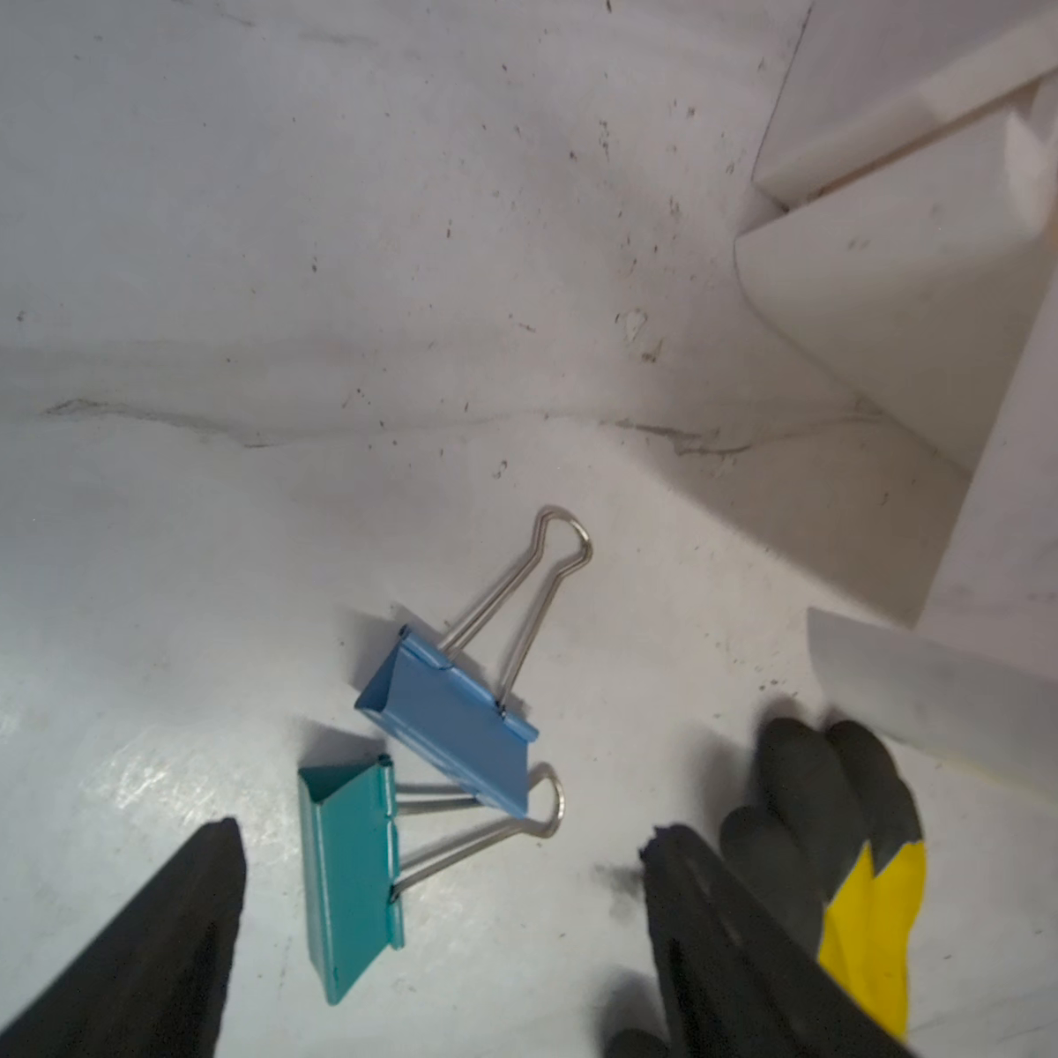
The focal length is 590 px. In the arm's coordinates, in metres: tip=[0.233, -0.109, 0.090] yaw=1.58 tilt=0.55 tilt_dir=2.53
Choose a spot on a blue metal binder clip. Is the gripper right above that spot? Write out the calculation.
Blue metal binder clip: pixel (423, 699)
Spot straight below the gripper: (376, 724)
Gap right in the image ~ 0.012 m
Gap up in the image ~ 0.005 m
Image right, in the arm's axes = (cos(yaw), sin(yaw)) = (cos(1.58), sin(1.58)) = (-0.009, 1.000)
Image up, in the arm's axes = (-sin(yaw), cos(yaw)) = (-1.000, -0.009)
Move = gap right * image right + gap up * image up = 0.012 * (-0.009, 1.000) + 0.005 * (-1.000, -0.009) = (-0.005, 0.012) m
New position = tip + move = (0.233, -0.109) + (-0.005, 0.012) = (0.228, -0.097) m
Distance to move = sqrt((-0.005)**2 + 0.012**2) = 0.013 m
Lined up (within 0.02 m)? 0.013 < 0.02, so yes
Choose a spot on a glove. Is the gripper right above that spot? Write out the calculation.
Glove: pixel (823, 850)
Spot straight below the gripper: (376, 724)
Gap right in the image ~ 0.147 m
Gap up in the image ~ -0.054 m
Image right, in the arm's axes = (cos(yaw), sin(yaw)) = (cos(1.58), sin(1.58)) = (-0.009, 1.000)
Image up, in the arm's axes = (-sin(yaw), cos(yaw)) = (-1.000, -0.009)
Move = gap right * image right + gap up * image up = 0.147 * (-0.009, 1.000) + (-0.054) * (-1.000, -0.009) = (0.053, 0.147) m
New position = tip + move = (0.233, -0.109) + (0.053, 0.147) = (0.286, 0.038) m
Distance to move = sqrt(0.053**2 + 0.147**2) = 0.156 m
Lined up (within 0.02 m)? 0.156 >= 0.02, so no
